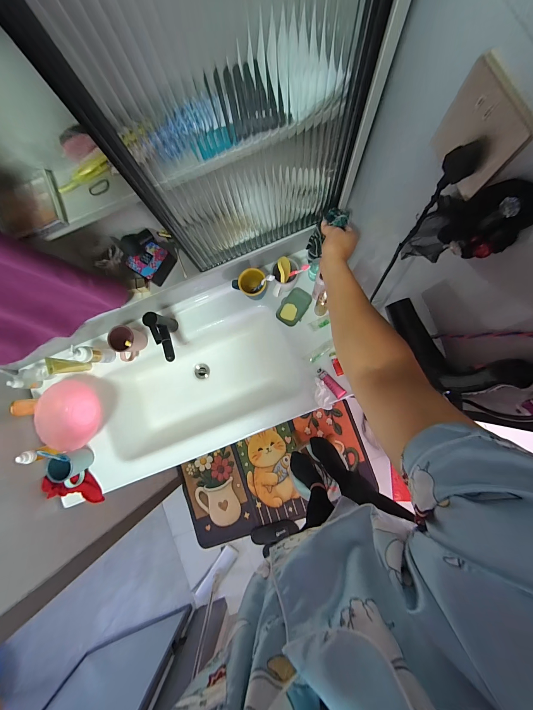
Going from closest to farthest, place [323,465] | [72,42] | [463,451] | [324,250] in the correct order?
[463,451], [72,42], [324,250], [323,465]

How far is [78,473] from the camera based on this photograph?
0.900 metres

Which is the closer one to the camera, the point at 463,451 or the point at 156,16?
the point at 463,451

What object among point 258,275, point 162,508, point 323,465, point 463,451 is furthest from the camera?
point 162,508

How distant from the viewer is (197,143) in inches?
14.66

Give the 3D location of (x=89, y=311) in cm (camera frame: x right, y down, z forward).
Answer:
(-34.2, -8.3, 53.4)

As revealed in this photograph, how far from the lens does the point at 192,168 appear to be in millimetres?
336

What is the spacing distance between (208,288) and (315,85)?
26.77 inches

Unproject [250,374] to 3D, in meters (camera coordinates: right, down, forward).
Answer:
(-0.063, 0.075, 1.082)

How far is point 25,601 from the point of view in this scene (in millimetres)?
706

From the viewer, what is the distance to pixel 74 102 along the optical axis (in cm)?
23.2

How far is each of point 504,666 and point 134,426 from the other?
3.480 ft

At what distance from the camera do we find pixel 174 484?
161.6 centimetres

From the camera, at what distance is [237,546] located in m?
1.756

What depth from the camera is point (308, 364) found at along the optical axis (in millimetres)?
892

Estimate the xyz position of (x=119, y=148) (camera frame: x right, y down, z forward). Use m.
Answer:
(-0.150, -0.211, 0.282)

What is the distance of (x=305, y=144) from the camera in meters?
0.450

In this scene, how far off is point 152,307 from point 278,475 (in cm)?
131.8

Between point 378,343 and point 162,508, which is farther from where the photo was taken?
point 162,508

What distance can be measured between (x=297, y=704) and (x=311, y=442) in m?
1.245

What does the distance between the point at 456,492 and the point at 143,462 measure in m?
1.009

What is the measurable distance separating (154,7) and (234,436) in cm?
95.0

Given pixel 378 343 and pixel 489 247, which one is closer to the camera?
pixel 489 247
